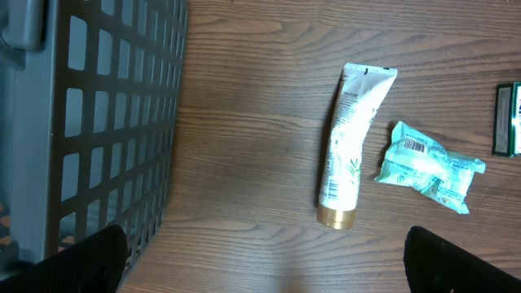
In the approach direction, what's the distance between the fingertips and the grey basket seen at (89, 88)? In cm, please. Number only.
7.9
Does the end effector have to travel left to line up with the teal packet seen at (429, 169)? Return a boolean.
false
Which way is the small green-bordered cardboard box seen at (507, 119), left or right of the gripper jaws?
right
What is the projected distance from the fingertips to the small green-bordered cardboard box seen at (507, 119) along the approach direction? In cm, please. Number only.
24.7
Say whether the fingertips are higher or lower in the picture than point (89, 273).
higher
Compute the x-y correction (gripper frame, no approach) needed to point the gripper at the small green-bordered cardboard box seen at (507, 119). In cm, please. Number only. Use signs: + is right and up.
(31.5, -4.3)
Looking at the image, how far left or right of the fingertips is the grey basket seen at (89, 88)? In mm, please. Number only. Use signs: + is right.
-98
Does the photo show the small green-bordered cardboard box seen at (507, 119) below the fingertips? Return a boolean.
false
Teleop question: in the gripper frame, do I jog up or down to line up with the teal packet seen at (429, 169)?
down
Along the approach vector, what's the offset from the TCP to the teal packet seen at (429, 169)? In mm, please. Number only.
206
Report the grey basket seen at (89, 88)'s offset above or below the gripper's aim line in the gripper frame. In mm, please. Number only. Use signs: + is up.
36
